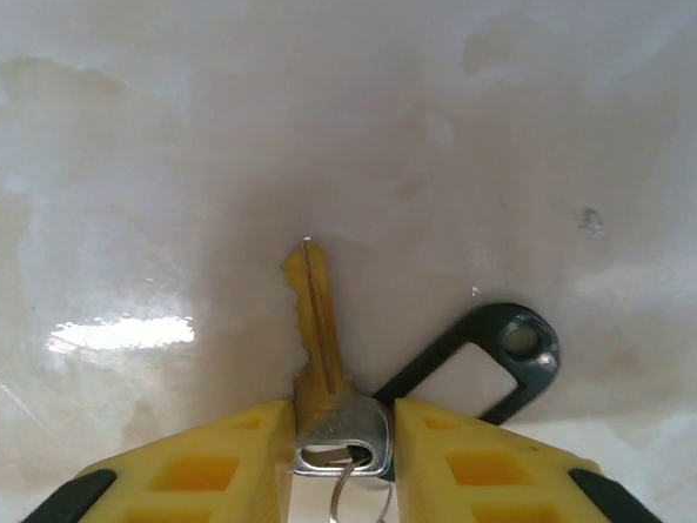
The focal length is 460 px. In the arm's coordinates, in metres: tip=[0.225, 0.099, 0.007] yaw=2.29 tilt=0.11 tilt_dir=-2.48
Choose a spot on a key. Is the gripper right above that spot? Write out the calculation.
Key: at (319, 313)
Where the gripper would land: (344, 420)
Error right in the image: about -0.004 m
Error up in the image: about 0.024 m
Image right, in the arm's axes = (cos(yaw), sin(yaw)) = (cos(2.29), sin(2.29)) = (-0.659, 0.752)
Image up, in the arm's axes = (-sin(yaw), cos(yaw)) = (-0.752, -0.659)
Move = error right * image right + error up * image up = -0.004 * (-0.659, 0.752) + 0.024 * (-0.752, -0.659) = (-0.015, -0.019) m
New position = tip + move = (0.225, 0.099) + (-0.015, -0.019) = (0.210, 0.080) m
Distance to move = sqrt((-0.015)^2 + (-0.019)^2) = 0.024 m
Lined up (within 0.02 m)? 0.024 >= 0.02, so no
